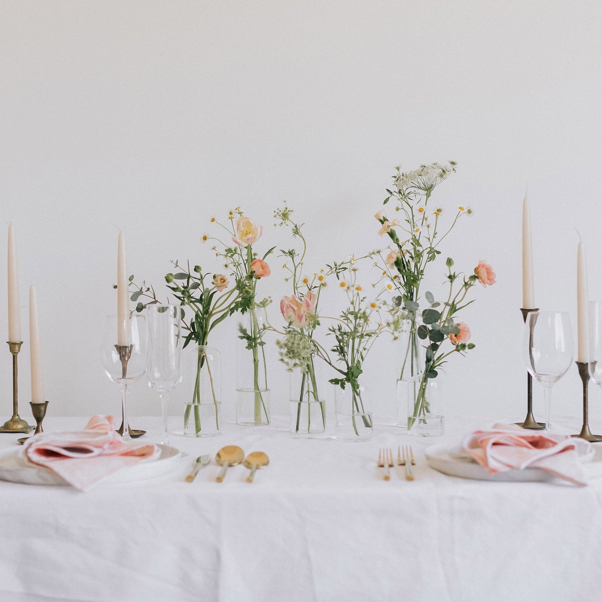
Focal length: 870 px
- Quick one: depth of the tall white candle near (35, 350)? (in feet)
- 5 feet
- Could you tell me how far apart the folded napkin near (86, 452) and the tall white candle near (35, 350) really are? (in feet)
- 1 foot
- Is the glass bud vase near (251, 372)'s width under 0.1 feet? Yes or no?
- No
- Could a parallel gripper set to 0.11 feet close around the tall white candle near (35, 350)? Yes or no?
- Yes
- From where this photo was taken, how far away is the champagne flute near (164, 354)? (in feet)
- 4 feet
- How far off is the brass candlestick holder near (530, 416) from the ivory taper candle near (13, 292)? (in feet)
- 3 feet
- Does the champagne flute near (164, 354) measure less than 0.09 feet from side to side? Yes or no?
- No
